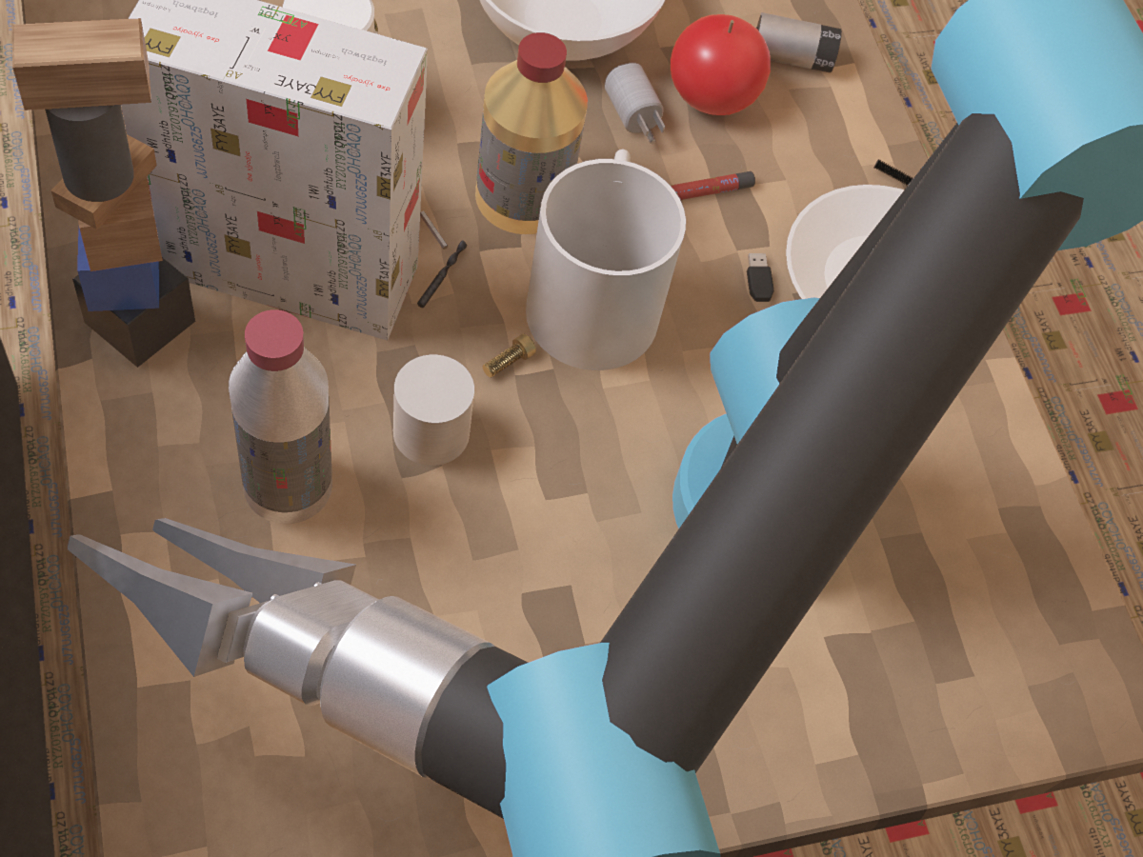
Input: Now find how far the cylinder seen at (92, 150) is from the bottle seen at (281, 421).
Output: approx. 17.4 cm
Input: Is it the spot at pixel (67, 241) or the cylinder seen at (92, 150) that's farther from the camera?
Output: the spot at pixel (67, 241)
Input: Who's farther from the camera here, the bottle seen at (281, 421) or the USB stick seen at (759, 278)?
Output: the USB stick
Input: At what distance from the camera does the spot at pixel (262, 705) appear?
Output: approx. 88.5 cm
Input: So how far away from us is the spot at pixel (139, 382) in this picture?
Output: approx. 98.1 cm
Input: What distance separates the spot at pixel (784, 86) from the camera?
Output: approx. 117.1 cm
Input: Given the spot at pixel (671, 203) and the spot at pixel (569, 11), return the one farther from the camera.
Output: the spot at pixel (569, 11)
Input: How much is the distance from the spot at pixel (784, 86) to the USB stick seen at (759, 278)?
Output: approx. 18.8 cm
